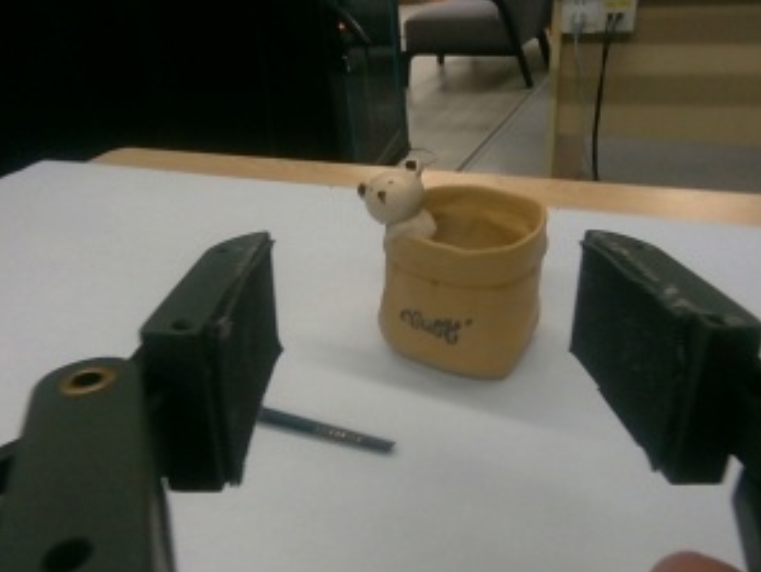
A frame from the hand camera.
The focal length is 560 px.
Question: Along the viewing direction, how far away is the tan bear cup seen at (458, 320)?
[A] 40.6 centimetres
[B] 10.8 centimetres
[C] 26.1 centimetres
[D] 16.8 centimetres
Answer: [C]

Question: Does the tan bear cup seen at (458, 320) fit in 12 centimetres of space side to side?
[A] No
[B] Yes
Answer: [B]

